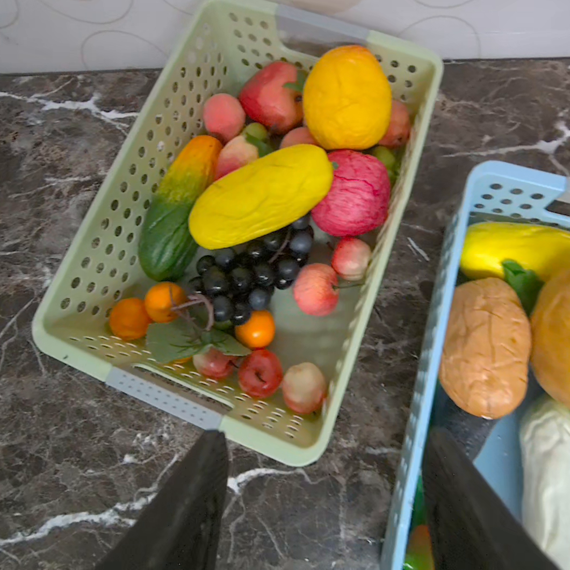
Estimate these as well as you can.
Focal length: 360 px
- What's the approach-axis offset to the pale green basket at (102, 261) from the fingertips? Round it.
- ~7 inches.
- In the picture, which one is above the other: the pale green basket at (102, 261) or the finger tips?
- The pale green basket at (102, 261).
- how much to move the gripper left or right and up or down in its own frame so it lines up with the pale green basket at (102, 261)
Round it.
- Left 7 inches, then down 2 inches.
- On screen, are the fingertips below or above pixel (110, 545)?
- Above.
